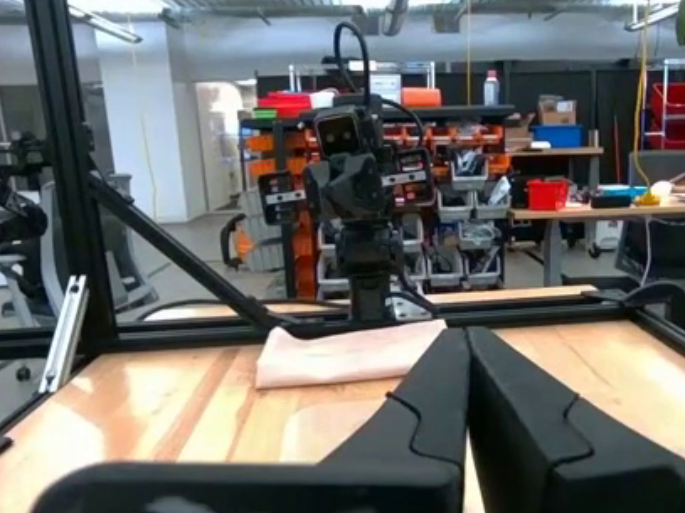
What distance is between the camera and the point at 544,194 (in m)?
2.10

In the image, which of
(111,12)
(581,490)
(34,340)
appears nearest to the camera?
(581,490)

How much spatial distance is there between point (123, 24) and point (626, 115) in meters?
4.04

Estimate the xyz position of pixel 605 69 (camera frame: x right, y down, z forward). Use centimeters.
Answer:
(181.9, -129.7, 358.0)

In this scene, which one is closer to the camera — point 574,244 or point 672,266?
point 672,266

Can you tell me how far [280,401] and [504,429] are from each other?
0.52 meters

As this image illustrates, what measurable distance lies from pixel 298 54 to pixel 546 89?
83.39 inches

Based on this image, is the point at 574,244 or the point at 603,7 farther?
the point at 603,7

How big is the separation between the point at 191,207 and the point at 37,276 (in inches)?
99.94

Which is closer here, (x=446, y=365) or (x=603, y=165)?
(x=446, y=365)

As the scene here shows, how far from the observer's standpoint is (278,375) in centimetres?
59.9

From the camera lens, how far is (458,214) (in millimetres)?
2048

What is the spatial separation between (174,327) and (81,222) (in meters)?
0.18

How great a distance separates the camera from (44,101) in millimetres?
689

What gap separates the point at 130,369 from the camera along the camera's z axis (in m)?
0.68

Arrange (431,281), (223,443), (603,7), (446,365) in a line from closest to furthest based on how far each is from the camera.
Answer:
(446,365) → (223,443) → (431,281) → (603,7)

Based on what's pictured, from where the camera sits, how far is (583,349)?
24.42 inches

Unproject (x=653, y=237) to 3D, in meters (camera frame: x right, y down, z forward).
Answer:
(1.410, -0.084, 2.318)

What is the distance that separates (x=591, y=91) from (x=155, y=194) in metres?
3.61

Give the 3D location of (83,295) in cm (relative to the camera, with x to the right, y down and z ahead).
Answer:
(-31.5, 4.8, 71.4)

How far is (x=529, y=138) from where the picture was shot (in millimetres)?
3594

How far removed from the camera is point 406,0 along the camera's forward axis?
13.856 feet

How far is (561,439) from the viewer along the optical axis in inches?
2.33
